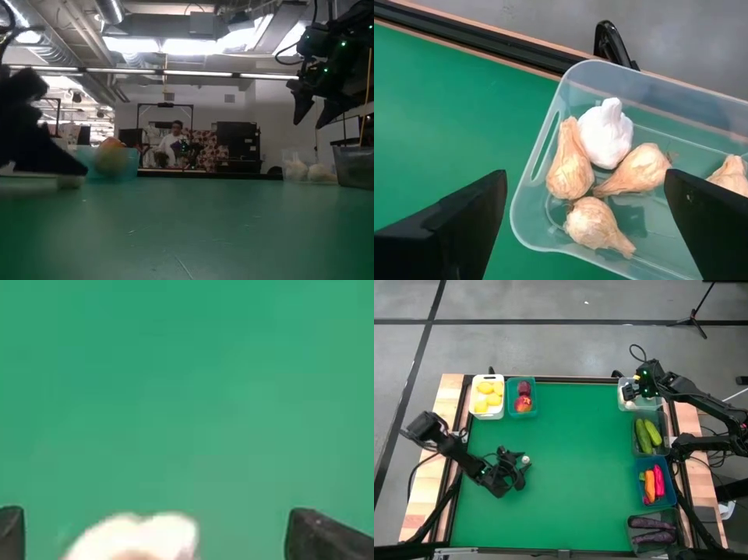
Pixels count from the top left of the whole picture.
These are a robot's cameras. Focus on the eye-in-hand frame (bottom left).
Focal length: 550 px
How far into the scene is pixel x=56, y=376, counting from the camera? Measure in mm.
approx. 187 mm
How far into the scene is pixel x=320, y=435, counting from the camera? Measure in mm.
approx. 178 mm
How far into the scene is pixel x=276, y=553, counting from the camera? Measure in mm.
approx. 142 mm
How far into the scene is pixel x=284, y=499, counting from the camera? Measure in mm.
approx. 156 mm
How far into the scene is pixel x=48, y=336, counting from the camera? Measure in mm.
approx. 204 mm
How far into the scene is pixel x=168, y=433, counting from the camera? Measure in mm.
approx. 171 mm
